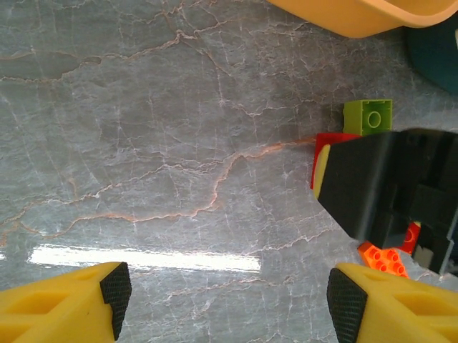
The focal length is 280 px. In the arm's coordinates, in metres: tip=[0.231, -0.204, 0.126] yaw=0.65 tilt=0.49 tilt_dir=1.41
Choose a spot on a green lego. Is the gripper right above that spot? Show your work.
Green lego: at (368, 116)
Going straight down, the gripper lands at: (172, 202)
Error right in the picture ≈ 0.152 m
Error up in the picture ≈ 0.060 m
Picture right, in the arm's axes = (cos(yaw), sin(yaw)) = (cos(0.65), sin(0.65)) = (0.796, 0.605)
Picture up, in the arm's axes = (-sin(yaw), cos(yaw)) = (-0.605, 0.796)
Move = error right · picture right + error up · picture up = 0.152 · (0.796, 0.605) + 0.060 · (-0.605, 0.796) = (0.085, 0.140) m
Goal = tip + move = (0.231, -0.204) + (0.085, 0.140) = (0.316, -0.064) m
Length of the move = √(0.085² + 0.140²) = 0.164 m
Lined up (within 0.02 m)? 0.164 ≥ 0.02, so no
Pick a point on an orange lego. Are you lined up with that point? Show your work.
Orange lego: at (383, 258)
Going straight down, the gripper lands at: (172, 202)
Error right in the picture ≈ 0.193 m
Error up in the picture ≈ -0.070 m
Picture right, in the arm's axes = (cos(yaw), sin(yaw)) = (cos(0.65), sin(0.65)) = (0.796, 0.605)
Picture up, in the arm's axes = (-sin(yaw), cos(yaw)) = (-0.605, 0.796)
Move = error right · picture right + error up · picture up = 0.193 · (0.796, 0.605) + (-0.070) · (-0.605, 0.796) = (0.196, 0.061) m
Goal = tip + move = (0.231, -0.204) + (0.196, 0.061) = (0.427, -0.143) m
Length of the move = √(0.196² + 0.061²) = 0.205 m
Lined up (within 0.02 m)? 0.205 ≥ 0.02, so no
